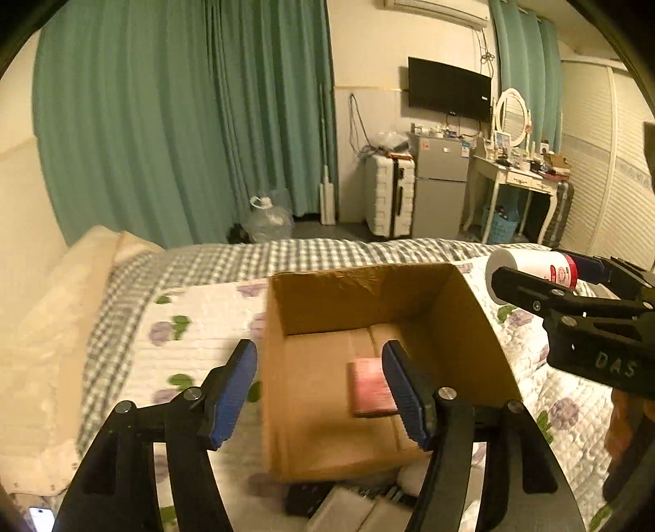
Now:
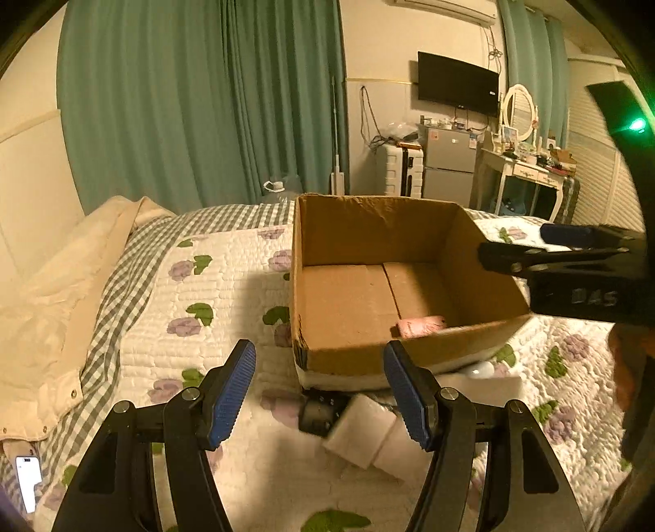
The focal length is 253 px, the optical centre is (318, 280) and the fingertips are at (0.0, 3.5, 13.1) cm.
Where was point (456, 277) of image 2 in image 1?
[446, 341]
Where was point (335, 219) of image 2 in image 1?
[314, 292]
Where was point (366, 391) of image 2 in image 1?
[346, 481]
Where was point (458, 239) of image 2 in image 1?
[449, 303]
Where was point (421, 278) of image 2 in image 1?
[408, 340]
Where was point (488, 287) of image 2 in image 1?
[478, 354]
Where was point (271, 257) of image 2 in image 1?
[251, 321]
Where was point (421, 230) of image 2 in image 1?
[410, 294]
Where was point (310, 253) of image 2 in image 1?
[289, 324]
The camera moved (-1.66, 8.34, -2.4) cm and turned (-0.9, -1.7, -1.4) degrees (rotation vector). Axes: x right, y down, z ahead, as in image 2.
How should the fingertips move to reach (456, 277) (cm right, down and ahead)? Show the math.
In image 1: (446, 341)
Lens distortion: too large to triangulate
Depth ≈ 31.0 cm
Right of the camera ≈ 19.0 cm
Down from the camera ≈ -0.4 cm
From the fingertips = (right, down, depth) - fingertips = (19.0, -0.4, 31.0) - (0.0, 3.5, 13.1) = (19.0, -3.9, 17.9) cm
If I closed now, would that point be between the fingertips? no
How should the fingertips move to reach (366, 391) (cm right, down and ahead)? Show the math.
In image 1: (346, 481)
Lens distortion: too large to triangulate
Depth ≈ 21.4 cm
Right of the camera ≈ 4.4 cm
Down from the camera ≈ 10.2 cm
From the fingertips = (right, down, depth) - fingertips = (4.4, 10.2, 21.4) - (0.0, 3.5, 13.1) = (4.4, 6.7, 8.3) cm
If I closed now, would that point be between the fingertips? no
